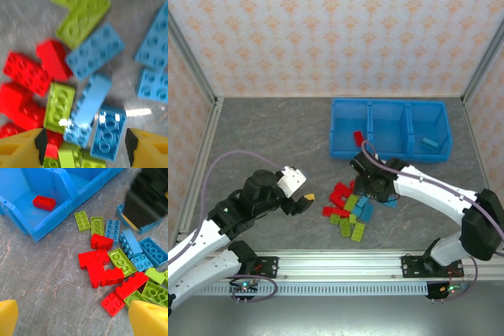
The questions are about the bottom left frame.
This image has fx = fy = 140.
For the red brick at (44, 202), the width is 0.039 m.
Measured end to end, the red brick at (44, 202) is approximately 0.072 m.
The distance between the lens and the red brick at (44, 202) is 0.415 m.
